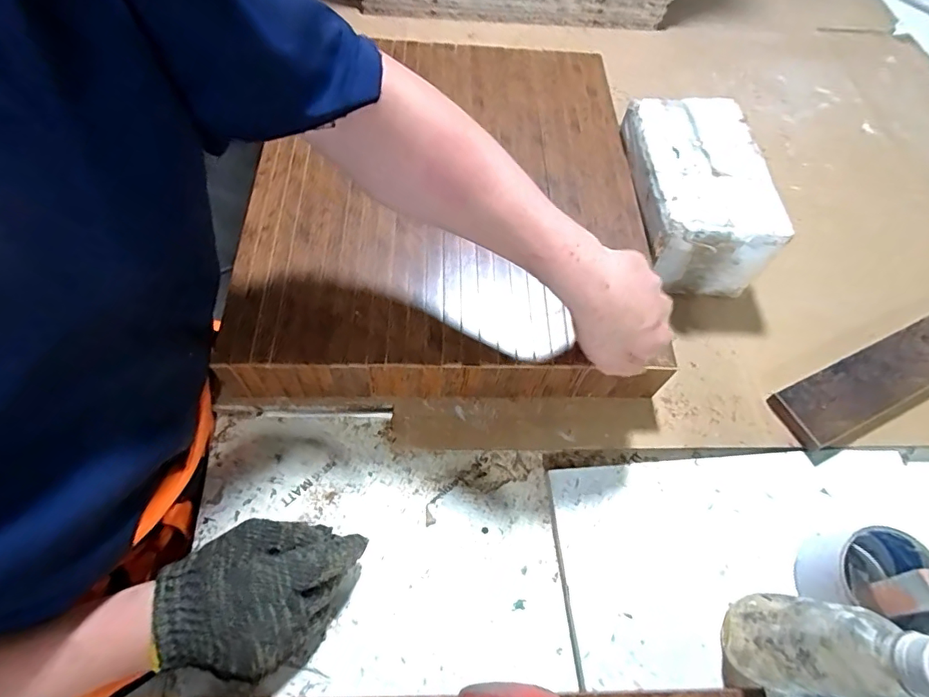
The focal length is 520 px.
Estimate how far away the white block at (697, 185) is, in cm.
56.6
